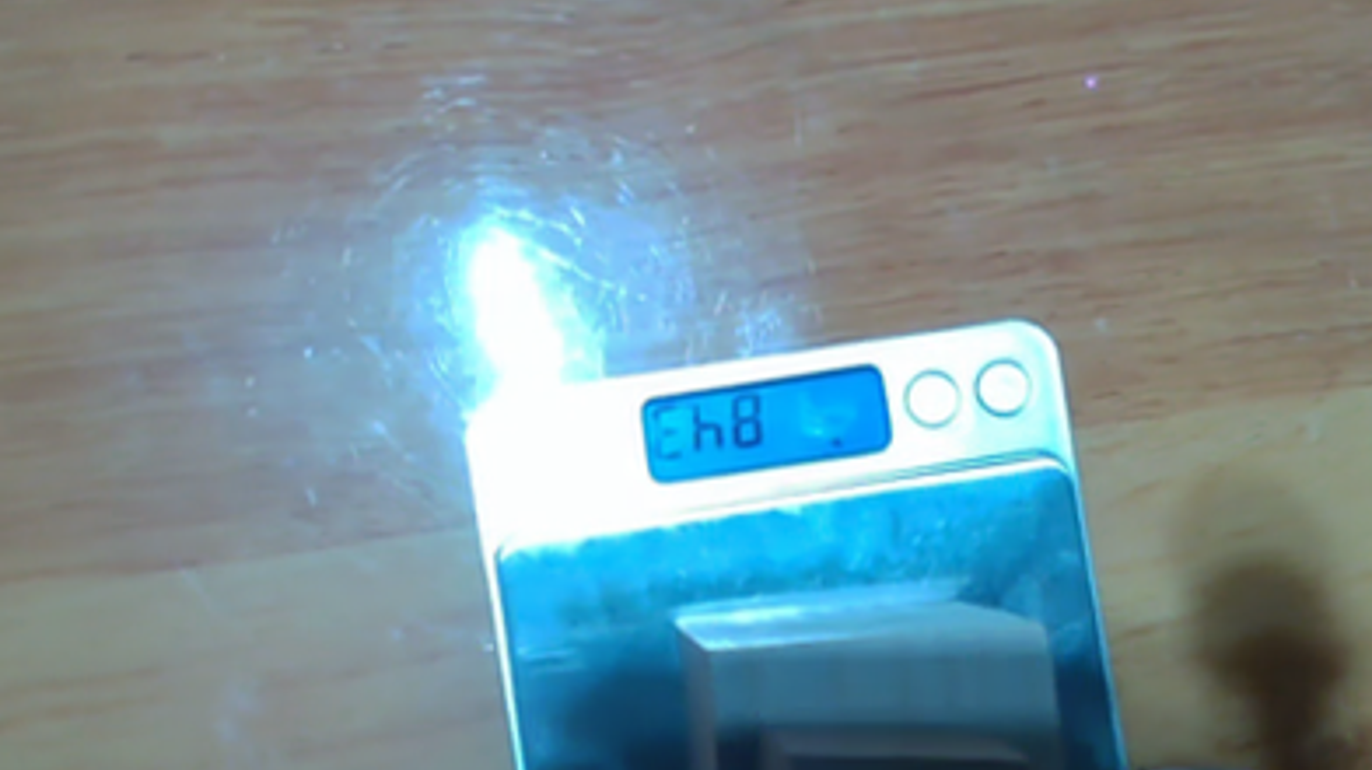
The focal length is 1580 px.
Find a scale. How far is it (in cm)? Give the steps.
Position in the image: (789, 537)
Edges: (505, 672), (1093, 580)
Apparent size = √((1093 − 505)² + (672 − 580)²) = 595 px
Actual size ≈ 10.3 cm
Depth = focal length × actual size / apparent size = 1580 × 10.3 / 595 = 27.4 cm
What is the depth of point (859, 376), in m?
0.28
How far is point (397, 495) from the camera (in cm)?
28.9
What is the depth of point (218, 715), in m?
0.29
